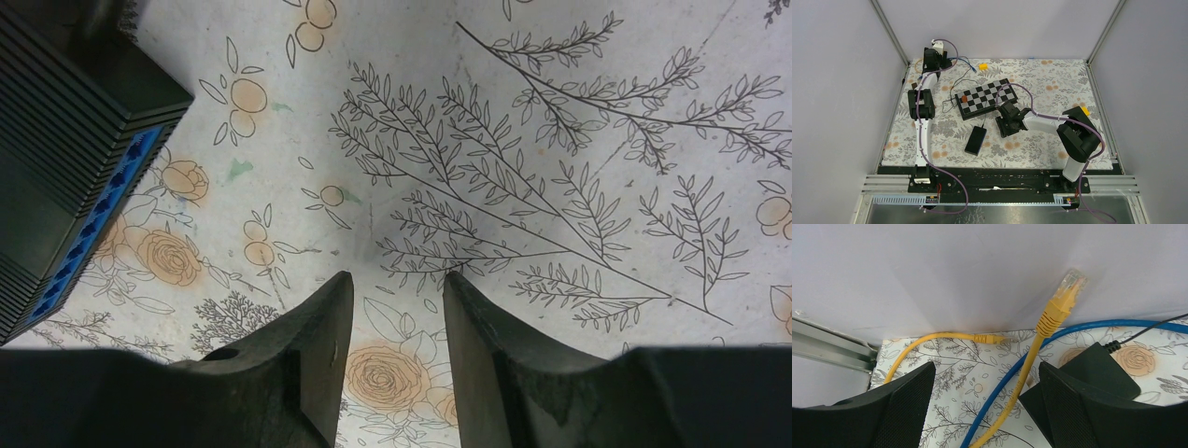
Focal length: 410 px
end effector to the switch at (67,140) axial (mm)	16
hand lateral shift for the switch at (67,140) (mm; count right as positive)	-100
